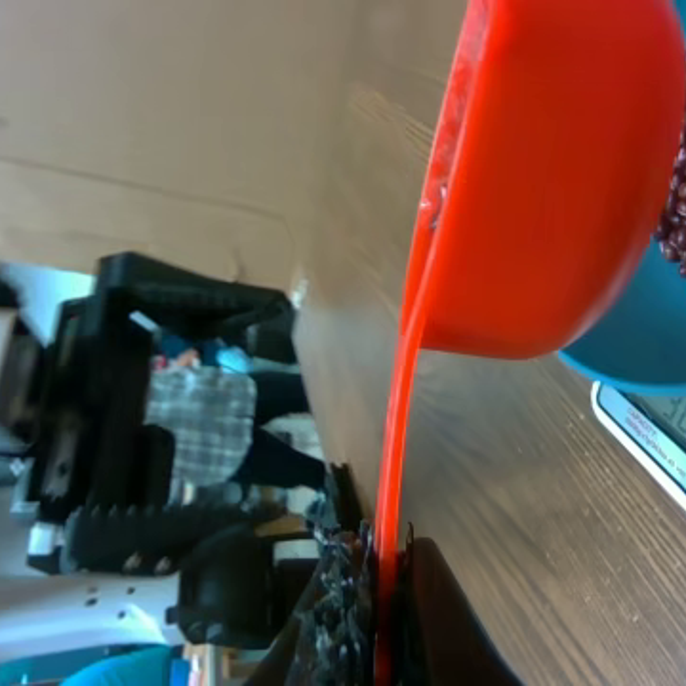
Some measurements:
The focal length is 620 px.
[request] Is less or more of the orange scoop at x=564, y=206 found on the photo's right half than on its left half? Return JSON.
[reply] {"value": "more"}
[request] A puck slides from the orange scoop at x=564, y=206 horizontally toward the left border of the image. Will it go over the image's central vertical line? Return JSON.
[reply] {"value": "yes"}
